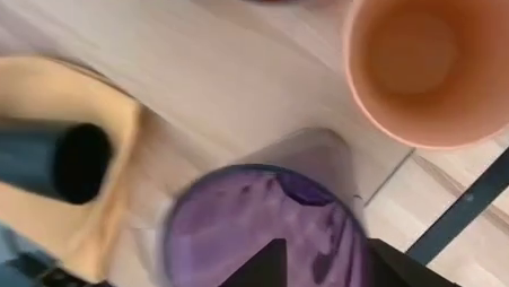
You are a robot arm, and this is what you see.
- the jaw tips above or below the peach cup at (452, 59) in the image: below
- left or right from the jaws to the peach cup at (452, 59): right
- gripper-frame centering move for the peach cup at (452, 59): 98 millimeters right, 52 millimeters up
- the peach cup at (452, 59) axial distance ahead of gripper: 174 millimeters
